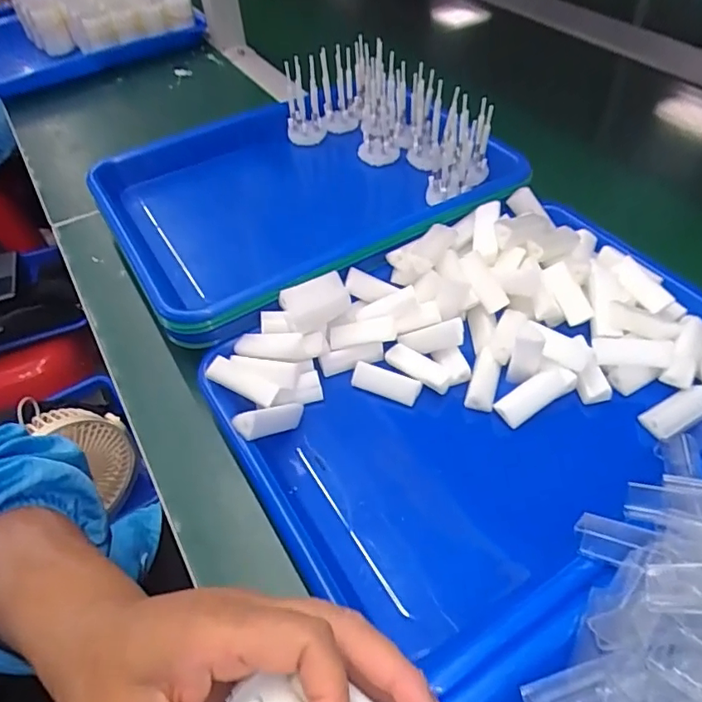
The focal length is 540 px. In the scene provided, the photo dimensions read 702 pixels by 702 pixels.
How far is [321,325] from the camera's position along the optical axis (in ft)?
1.228

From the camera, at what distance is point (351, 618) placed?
0.203m

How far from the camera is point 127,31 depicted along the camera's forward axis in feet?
2.273

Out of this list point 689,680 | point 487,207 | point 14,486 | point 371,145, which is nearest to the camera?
point 689,680

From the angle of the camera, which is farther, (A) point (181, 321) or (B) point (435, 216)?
(B) point (435, 216)

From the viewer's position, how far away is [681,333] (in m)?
0.362

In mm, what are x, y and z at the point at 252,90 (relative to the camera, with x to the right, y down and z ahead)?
(-125, -331, 684)

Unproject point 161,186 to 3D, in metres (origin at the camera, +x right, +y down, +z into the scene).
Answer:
(-0.187, -0.163, 0.531)

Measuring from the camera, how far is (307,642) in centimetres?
18.4

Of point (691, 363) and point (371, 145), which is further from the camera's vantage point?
point (371, 145)

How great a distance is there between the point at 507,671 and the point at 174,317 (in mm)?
280

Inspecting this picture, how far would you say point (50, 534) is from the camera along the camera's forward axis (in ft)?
0.914

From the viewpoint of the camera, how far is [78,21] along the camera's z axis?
69.7 cm

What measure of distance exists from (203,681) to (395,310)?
0.827 feet

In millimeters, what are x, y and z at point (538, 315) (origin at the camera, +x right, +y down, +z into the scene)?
(131, -25, 376)

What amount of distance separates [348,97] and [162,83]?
29.0 centimetres

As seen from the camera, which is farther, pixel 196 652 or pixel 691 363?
pixel 691 363

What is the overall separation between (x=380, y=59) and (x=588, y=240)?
0.934 feet

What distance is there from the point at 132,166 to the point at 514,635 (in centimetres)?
48.8

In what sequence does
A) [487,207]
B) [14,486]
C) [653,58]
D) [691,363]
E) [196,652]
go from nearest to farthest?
[196,652] < [14,486] < [691,363] < [487,207] < [653,58]

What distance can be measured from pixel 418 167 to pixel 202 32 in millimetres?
448

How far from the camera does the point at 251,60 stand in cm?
72.7

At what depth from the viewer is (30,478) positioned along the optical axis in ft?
1.001
